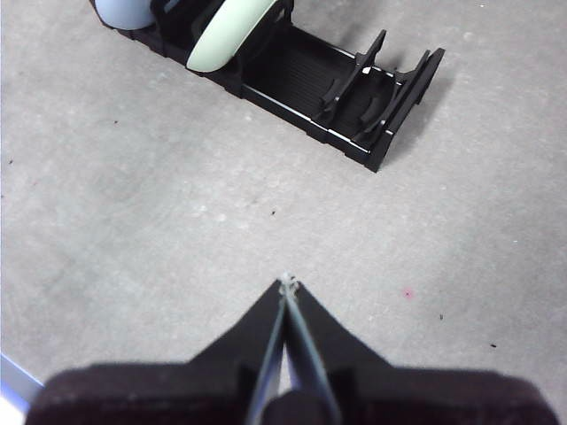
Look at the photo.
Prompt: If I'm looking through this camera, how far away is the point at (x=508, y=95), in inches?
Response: Looks like 18.8 inches.

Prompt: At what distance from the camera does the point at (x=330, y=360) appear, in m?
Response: It's roughly 0.081 metres from the lens.

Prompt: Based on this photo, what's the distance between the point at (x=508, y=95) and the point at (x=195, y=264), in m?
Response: approx 0.410 metres

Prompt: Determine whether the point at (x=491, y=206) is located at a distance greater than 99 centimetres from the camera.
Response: no

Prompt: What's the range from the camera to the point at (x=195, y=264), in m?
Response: I'd estimate 0.407 metres.

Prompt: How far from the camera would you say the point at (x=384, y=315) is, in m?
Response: The camera is 0.389 metres from the point at (x=384, y=315).

